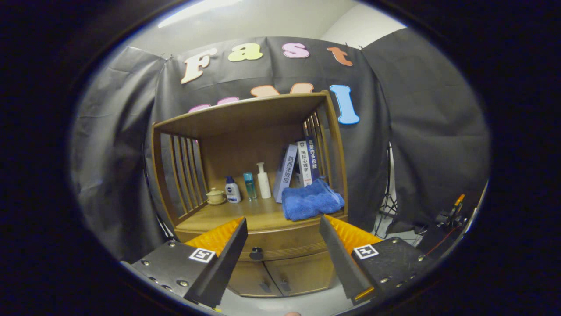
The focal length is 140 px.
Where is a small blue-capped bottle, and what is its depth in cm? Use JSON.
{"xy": [231, 190], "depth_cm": 58.2}
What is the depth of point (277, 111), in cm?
45.4
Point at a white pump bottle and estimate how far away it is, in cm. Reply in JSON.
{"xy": [263, 180], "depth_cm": 61.8}
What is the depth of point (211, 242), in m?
0.086
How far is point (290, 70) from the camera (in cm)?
71.7
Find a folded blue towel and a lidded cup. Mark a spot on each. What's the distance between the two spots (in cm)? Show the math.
Folded blue towel: at (311, 201), depth ≈ 36.6 cm
Lidded cup: at (215, 196), depth ≈ 56.5 cm
Gap across the image ≈ 37.5 cm
Depth gap = 56.5 − 36.6 = 19.9 cm
Distance = √(gap across the image² + depth gap²) = √(37.5² + 19.9²) = 42.5 cm
